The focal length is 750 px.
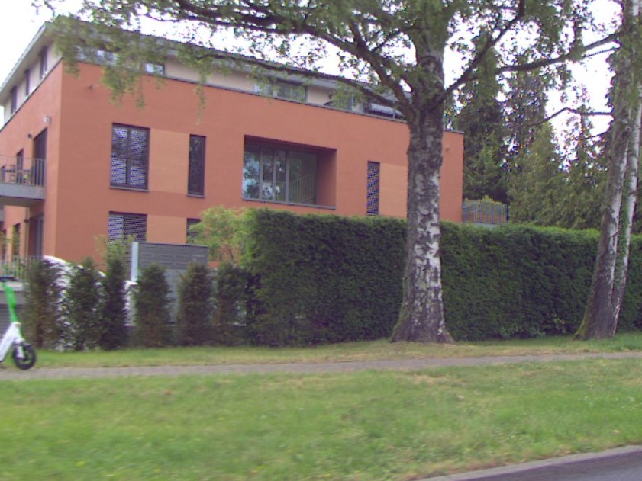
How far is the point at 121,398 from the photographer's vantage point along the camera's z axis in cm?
700

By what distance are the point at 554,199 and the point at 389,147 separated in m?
11.0

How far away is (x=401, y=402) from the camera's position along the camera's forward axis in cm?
723

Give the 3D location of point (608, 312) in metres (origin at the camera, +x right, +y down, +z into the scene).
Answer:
(6.48, 1.54, 16.74)

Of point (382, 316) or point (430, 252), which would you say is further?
point (382, 316)

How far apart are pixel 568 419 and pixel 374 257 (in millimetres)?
9481

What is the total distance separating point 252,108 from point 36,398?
75.7 feet

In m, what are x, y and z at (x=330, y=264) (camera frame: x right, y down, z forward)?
(0.19, 0.49, 15.60)

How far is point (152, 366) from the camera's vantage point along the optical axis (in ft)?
31.0

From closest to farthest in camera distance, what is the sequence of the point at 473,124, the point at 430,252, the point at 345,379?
1. the point at 345,379
2. the point at 430,252
3. the point at 473,124

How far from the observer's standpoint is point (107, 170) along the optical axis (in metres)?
26.7

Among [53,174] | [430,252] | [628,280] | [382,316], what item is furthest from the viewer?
[53,174]

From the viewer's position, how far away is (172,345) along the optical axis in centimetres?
1314

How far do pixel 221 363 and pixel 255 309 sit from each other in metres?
5.59

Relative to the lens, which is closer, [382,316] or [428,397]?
[428,397]

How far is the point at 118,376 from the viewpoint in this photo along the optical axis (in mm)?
8129

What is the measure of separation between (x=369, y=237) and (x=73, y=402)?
9912 mm

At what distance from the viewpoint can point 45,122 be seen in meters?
26.6

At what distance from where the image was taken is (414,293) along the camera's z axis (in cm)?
1401

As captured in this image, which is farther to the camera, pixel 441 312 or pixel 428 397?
pixel 441 312

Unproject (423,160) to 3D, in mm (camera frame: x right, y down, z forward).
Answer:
(1915, -1433, 14085)

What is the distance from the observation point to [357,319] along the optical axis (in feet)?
52.2

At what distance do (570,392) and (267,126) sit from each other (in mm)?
23092
